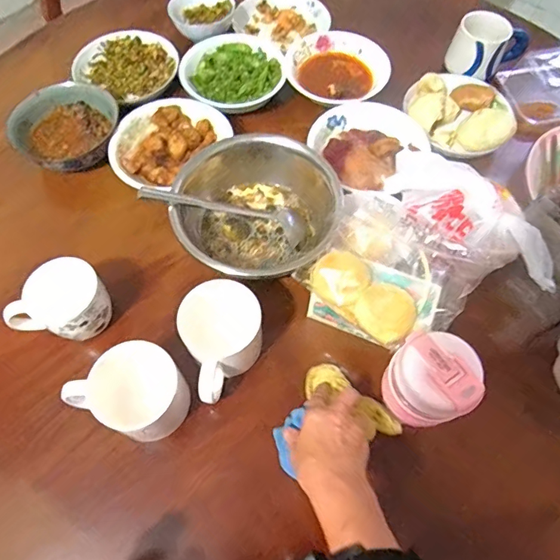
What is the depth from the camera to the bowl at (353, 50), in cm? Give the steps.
Opposite edges: (285, 68), (391, 68)
Physical size parallel to the image plane ~ 17.9 cm
Size in pixels = 391 - 285 = 106 px
Focal length ~ 450 px
Depth = focal length * physical size / size in pixels = 450 * 17.9 / 106 = 76.0 cm
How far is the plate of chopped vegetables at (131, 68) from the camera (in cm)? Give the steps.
Opposite edges: (70, 68), (178, 68)
Physical size parallel to the image plane ~ 18.4 cm
Size in pixels = 178 - 70 = 108 px
Depth = focal length * physical size / size in pixels = 450 * 18.4 / 108 = 76.7 cm
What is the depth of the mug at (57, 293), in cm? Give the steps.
Opposite edges: (2, 311), (112, 310)
Physical size parallel to the image plane ~ 13.2 cm
Size in pixels = sqrt((112 - 2)**2 + (311 - 310)**2) = 110 px
Depth = focal length * physical size / size in pixels = 450 * 13.2 / 110 = 54.0 cm
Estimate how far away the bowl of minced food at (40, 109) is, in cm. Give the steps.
Opposite edges: (5, 123), (117, 123)
Physical size parallel to the image plane ~ 17.5 cm
Size in pixels = 117 - 5 = 112 px
Depth = focal length * physical size / size in pixels = 450 * 17.5 / 112 = 70.3 cm
